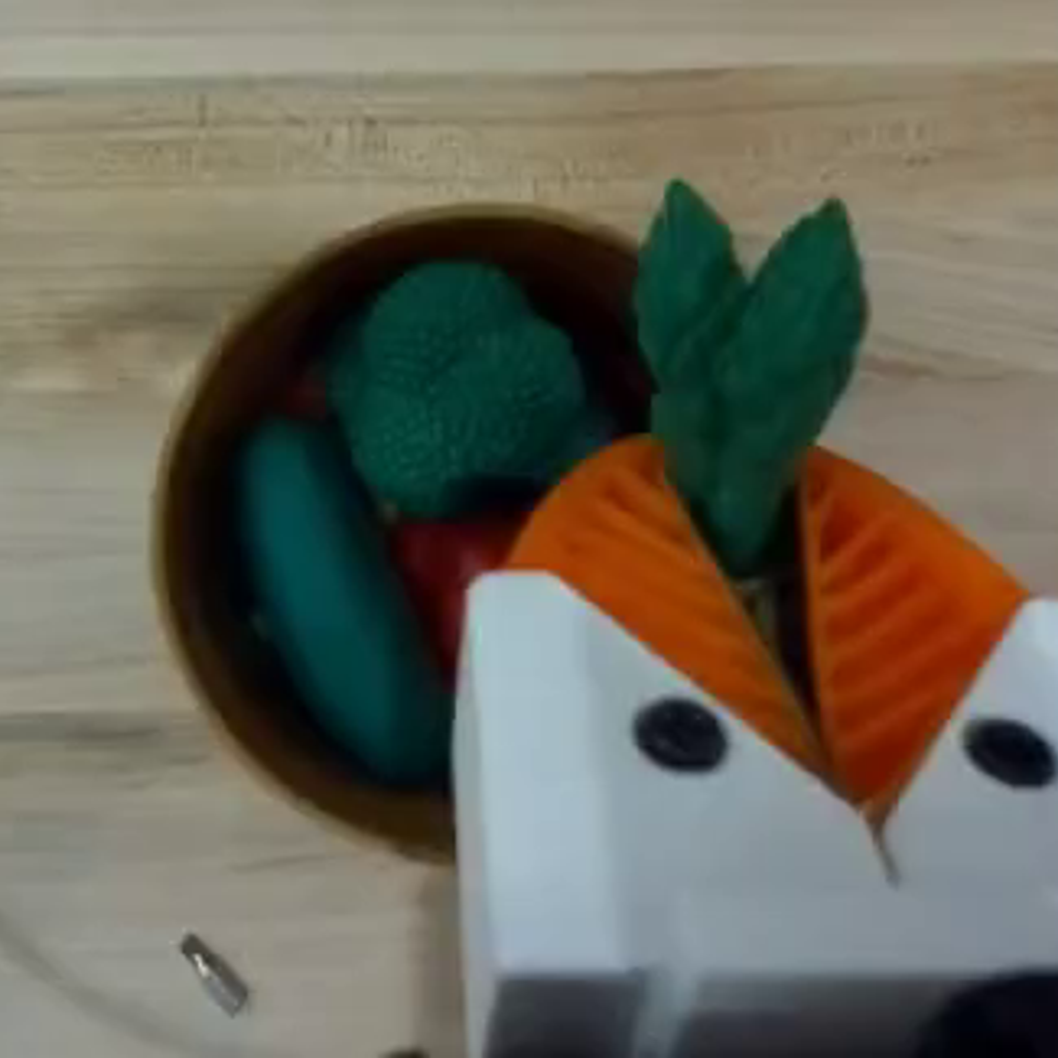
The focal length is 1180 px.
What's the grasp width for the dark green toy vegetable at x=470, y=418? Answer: 5.8 centimeters
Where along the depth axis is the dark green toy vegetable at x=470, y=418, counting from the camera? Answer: 27.8 centimeters
